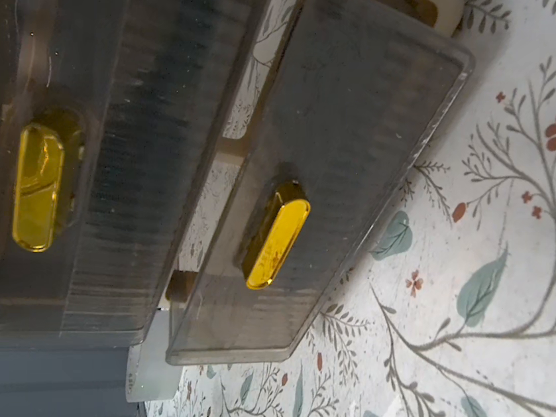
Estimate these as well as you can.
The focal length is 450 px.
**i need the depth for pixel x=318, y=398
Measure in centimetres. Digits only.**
25.3

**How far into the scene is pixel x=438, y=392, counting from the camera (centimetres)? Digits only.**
16.4

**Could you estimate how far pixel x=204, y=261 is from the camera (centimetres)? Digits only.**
18.8

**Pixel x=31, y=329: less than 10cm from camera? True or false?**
false

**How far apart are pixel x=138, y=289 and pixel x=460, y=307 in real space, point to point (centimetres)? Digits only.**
12.2

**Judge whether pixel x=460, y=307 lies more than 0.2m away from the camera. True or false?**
false

